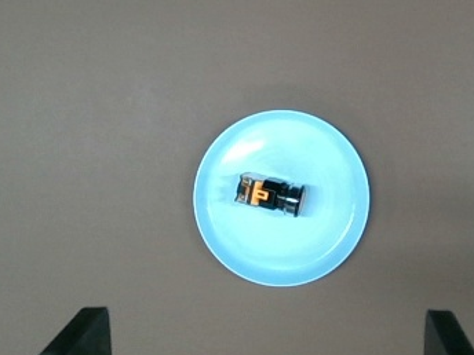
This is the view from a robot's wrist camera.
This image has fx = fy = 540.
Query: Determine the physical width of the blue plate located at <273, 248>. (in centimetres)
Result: 18.6 cm.
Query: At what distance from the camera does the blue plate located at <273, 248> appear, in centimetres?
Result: 57.6 cm.
